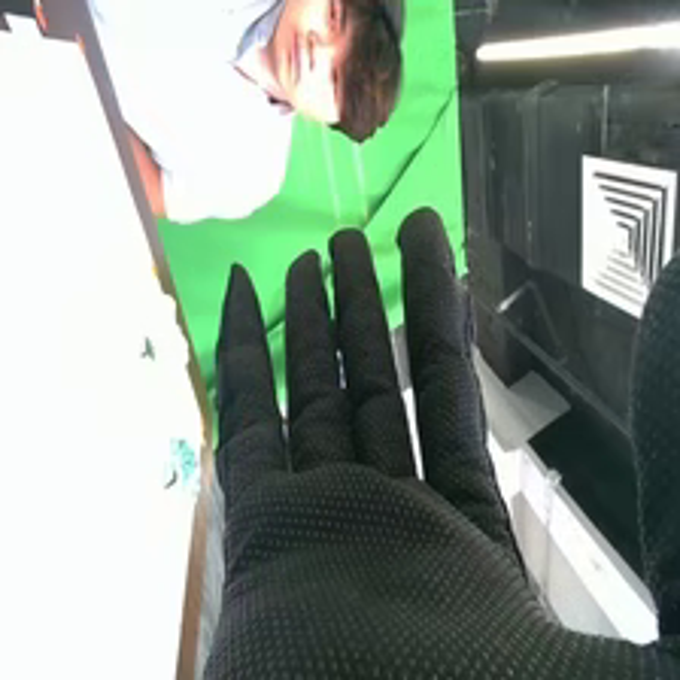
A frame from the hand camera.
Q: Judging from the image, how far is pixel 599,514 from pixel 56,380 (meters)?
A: 3.28 meters
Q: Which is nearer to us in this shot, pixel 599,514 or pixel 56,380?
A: pixel 56,380
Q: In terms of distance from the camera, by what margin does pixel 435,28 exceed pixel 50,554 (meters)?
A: 1.14 meters
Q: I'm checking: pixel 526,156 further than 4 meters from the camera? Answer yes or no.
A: no
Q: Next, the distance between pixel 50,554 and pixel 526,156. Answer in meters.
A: 2.61 meters
